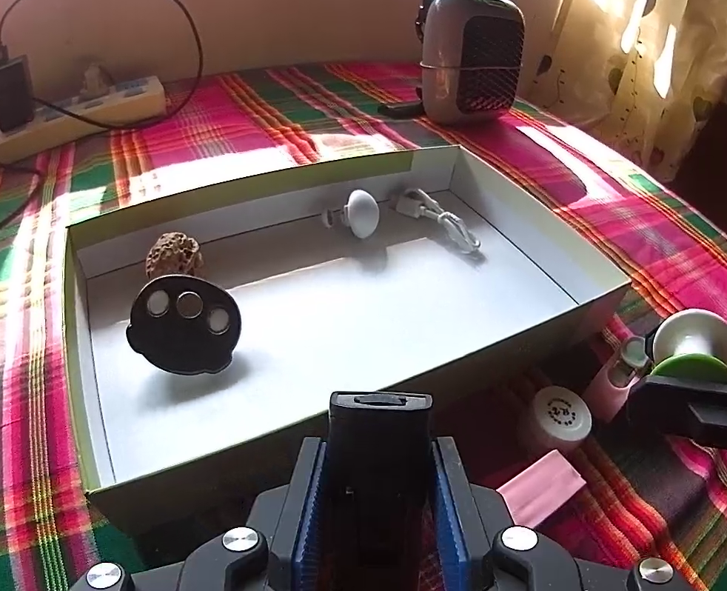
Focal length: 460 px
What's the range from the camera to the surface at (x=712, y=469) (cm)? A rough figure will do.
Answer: Roughly 16 cm
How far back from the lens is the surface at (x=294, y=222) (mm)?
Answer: Roughly 259 mm
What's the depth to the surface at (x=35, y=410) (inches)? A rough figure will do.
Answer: Roughly 6 in
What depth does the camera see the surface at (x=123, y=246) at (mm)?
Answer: Roughly 213 mm
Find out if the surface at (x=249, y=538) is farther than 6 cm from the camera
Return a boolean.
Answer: True
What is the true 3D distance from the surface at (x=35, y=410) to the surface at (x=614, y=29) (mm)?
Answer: Roughly 904 mm
